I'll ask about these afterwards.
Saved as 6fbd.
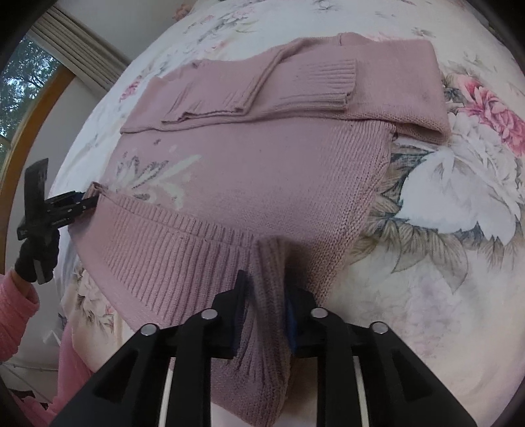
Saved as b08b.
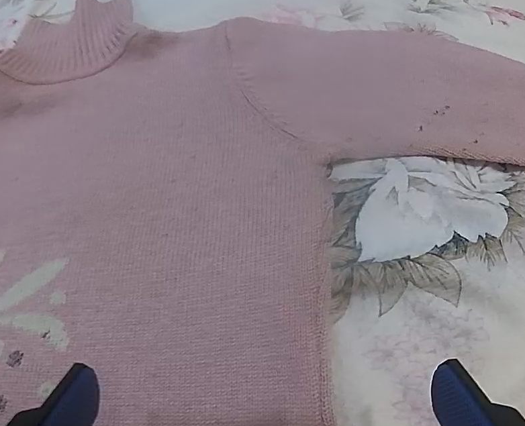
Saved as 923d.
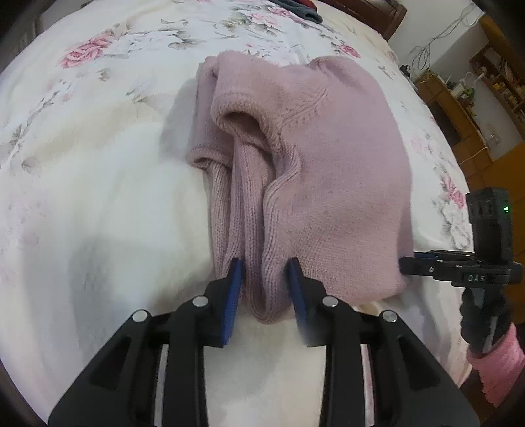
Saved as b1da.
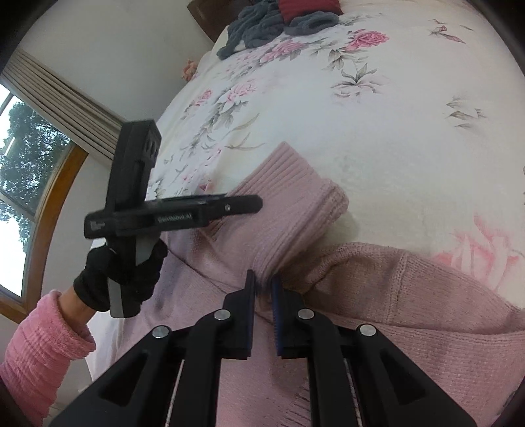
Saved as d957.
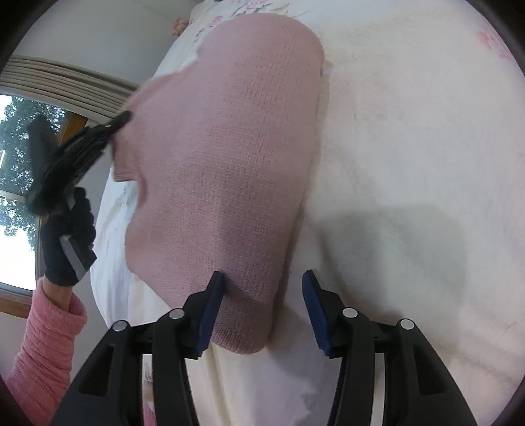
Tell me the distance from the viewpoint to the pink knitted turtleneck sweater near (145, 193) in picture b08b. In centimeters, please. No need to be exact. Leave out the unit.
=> 27
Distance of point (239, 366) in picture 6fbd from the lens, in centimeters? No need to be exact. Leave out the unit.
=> 10
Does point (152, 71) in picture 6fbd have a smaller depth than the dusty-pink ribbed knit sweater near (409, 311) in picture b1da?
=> no
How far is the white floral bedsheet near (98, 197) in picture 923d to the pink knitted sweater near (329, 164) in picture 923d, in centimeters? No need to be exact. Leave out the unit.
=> 16
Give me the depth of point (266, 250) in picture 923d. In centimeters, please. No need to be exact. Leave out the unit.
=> 11
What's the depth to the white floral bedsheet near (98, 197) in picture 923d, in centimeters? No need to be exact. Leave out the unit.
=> 10
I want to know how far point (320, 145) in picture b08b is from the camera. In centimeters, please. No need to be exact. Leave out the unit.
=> 27
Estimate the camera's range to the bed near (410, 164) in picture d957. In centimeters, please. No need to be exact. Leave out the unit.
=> 9
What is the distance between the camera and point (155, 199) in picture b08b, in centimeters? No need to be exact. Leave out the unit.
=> 27
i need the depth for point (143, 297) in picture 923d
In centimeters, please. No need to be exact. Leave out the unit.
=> 9
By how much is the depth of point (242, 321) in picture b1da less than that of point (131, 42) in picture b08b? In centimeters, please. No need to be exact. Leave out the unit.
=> 28
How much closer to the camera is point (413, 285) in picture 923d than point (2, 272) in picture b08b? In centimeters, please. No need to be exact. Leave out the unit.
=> 6
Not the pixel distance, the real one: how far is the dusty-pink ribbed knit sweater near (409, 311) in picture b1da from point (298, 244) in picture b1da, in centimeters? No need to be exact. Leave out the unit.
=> 9
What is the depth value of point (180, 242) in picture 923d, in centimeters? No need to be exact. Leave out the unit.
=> 11
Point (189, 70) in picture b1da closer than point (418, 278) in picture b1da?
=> no
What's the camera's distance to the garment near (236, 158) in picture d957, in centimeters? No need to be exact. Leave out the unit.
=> 12
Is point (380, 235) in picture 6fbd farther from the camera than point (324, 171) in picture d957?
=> no
